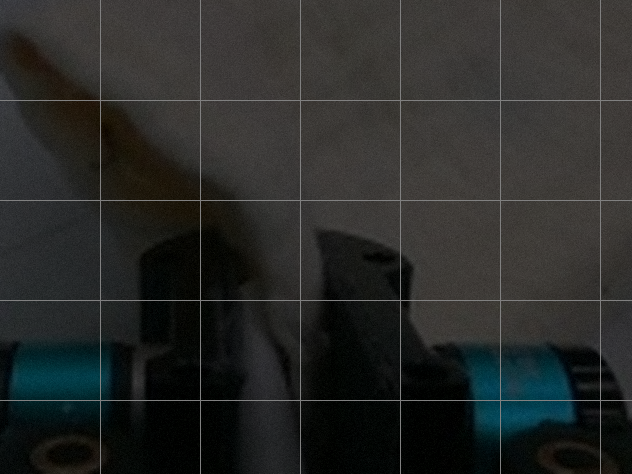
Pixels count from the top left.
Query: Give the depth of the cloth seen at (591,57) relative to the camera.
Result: 168 millimetres
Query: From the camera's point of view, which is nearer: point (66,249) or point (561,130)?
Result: Point (66,249)
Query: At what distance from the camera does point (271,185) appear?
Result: 100 millimetres
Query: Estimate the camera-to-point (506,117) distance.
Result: 154 millimetres
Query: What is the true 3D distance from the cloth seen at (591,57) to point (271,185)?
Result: 89 millimetres
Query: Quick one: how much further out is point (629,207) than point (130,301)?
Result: 31 millimetres
